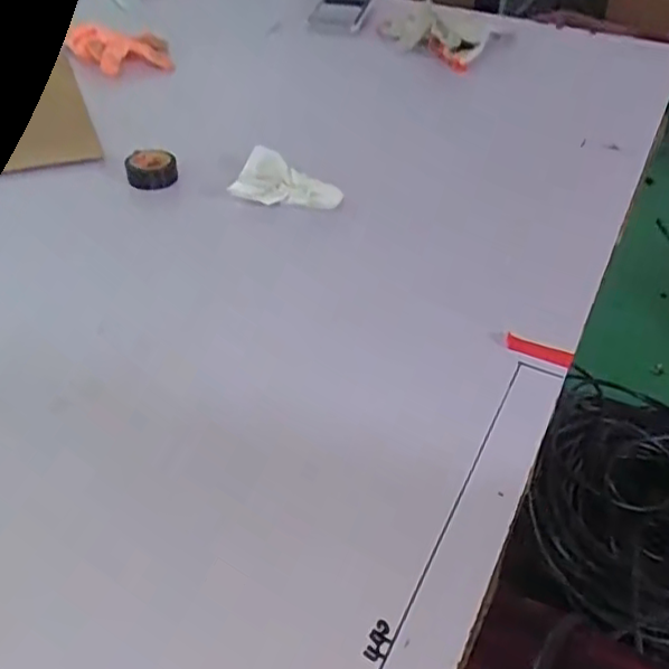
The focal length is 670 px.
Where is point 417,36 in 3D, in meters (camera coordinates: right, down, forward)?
(0.118, -0.423, 0.952)

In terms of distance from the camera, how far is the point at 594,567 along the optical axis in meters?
0.971

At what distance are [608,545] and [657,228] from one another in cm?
132.4

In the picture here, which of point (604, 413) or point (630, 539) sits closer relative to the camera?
point (630, 539)

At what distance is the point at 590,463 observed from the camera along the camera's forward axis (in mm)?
1124

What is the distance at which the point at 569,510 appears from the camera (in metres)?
1.039

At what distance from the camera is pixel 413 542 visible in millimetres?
571

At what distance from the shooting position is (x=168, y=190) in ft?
2.042

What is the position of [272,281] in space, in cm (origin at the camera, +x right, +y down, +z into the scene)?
(-5.6, -4.8, 60.6)

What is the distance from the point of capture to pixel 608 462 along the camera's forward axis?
3.726 ft

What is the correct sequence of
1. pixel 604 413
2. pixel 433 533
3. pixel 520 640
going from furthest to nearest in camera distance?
pixel 604 413 → pixel 433 533 → pixel 520 640

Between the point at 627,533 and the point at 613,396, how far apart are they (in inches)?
12.37

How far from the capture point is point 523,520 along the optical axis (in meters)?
1.006

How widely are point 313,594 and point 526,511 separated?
539mm

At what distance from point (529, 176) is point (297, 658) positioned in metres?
1.019

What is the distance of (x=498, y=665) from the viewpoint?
14.78 inches

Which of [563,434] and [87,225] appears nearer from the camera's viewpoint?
[87,225]

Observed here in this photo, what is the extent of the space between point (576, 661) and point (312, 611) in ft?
0.857

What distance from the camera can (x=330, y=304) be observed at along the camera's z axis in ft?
2.059

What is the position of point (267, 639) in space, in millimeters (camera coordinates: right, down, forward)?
(-55, 253, 559)

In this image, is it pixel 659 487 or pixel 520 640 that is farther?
pixel 659 487

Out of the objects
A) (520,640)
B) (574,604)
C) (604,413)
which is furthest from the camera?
(604,413)

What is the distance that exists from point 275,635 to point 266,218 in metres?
0.354
